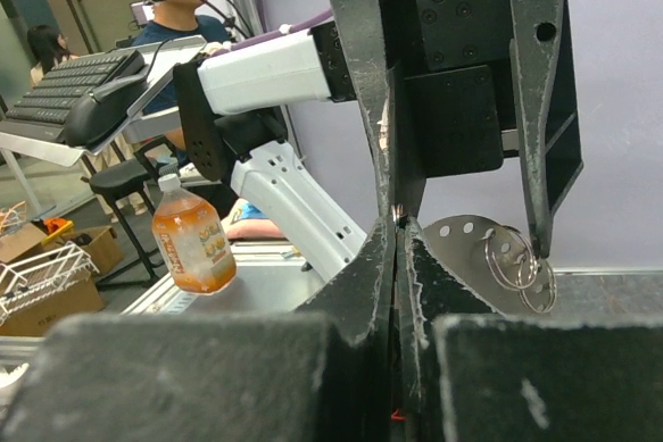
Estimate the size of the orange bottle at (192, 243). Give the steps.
True size ≈ 20.0 cm
Opposite edges: (166, 176), (212, 292)
Size in pixels = √((212 − 166)² + (292 − 176)²) = 125 px
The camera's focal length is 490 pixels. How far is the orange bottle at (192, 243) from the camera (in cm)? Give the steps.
Depth = focal length × true size / size in pixels = 490 × 20.0 / 125 = 78.4 cm
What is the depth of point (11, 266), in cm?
218.8
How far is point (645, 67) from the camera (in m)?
0.619
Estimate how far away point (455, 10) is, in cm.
20.4
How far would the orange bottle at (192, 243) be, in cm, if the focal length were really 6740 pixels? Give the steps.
Depth = focal length × true size / size in pixels = 6740 × 20.0 / 125 = 1078.4 cm
